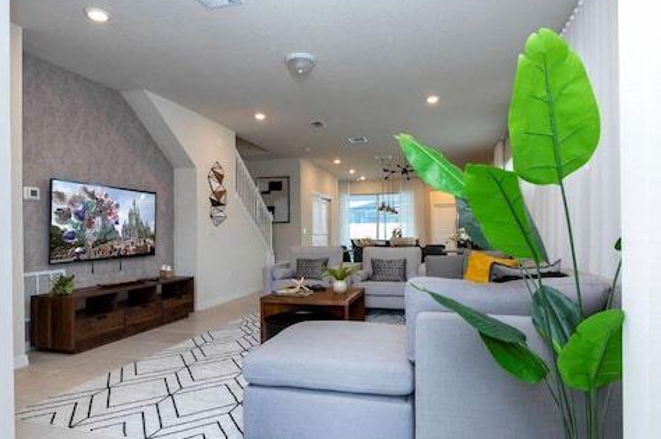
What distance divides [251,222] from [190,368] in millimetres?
4002

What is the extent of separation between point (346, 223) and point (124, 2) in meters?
9.82

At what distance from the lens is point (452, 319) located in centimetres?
151

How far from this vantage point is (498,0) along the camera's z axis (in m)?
2.79

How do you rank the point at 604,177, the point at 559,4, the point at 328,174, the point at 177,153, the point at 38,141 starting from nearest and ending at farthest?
1. the point at 604,177
2. the point at 559,4
3. the point at 38,141
4. the point at 177,153
5. the point at 328,174

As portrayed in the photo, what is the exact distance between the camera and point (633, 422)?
913 mm

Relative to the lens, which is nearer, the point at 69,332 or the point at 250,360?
the point at 250,360

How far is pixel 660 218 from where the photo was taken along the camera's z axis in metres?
0.84

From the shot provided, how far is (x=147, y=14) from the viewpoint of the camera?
2930 mm

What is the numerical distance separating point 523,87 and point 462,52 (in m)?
3.03

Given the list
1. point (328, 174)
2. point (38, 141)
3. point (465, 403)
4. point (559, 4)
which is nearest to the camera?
point (465, 403)

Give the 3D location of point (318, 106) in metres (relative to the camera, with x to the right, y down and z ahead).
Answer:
(-0.16, -1.47, 5.11)

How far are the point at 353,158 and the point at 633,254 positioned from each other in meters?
7.88

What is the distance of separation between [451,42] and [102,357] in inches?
161

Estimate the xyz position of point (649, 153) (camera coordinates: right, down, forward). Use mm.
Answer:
(695, -142, 850)

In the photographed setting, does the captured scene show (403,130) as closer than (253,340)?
No

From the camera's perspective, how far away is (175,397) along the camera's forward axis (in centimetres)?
247

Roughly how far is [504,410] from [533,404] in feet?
0.35

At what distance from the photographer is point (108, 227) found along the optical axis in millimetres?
4247

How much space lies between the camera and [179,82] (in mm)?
4276

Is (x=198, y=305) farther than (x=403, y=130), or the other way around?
(x=403, y=130)

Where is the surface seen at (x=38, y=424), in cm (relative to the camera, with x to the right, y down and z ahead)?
(-163, 115, 210)

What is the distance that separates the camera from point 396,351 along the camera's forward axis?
6.07ft
